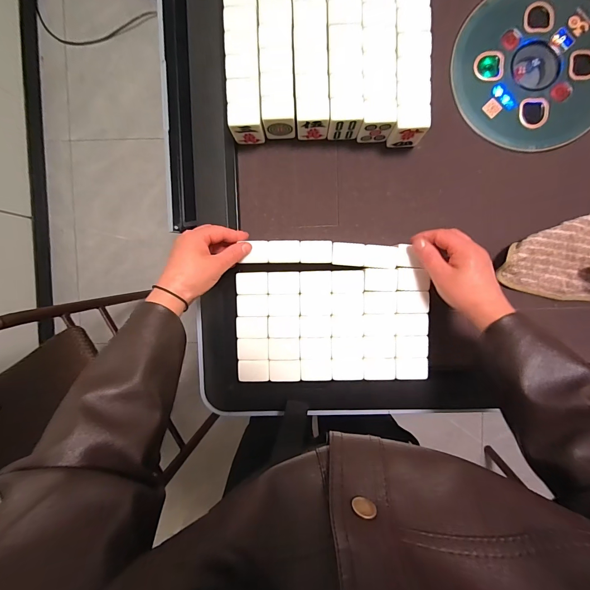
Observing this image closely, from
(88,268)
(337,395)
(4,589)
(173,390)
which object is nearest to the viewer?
(4,589)

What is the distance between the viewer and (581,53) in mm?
442

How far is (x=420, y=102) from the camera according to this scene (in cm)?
40.4

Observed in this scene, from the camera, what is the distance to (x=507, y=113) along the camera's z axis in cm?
45.8

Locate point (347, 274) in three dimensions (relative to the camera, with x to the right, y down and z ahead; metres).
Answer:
(0.070, -0.027, 0.418)

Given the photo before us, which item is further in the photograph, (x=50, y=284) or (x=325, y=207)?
(x=50, y=284)

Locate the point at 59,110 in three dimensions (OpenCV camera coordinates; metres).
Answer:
(-1.090, -0.857, 1.445)

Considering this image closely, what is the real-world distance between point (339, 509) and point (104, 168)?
5.565 ft

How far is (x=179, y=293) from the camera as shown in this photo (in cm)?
34.3

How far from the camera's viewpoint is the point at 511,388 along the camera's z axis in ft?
1.071

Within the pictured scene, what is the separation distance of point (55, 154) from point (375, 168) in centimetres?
165.6

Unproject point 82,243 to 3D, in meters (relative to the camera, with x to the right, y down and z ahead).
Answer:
(-0.972, -0.236, 1.424)

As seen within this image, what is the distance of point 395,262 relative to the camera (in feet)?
1.363

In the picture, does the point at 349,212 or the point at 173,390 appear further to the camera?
the point at 349,212

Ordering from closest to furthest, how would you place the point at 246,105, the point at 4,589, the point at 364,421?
the point at 4,589
the point at 246,105
the point at 364,421

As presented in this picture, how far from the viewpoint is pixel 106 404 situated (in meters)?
0.270

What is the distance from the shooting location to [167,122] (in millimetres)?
507

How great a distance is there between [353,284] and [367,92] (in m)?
0.250

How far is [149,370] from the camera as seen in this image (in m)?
0.304

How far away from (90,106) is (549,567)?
1.932 metres

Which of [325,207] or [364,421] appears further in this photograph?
[364,421]

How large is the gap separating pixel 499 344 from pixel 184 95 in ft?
1.835

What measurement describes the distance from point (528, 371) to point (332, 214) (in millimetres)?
310
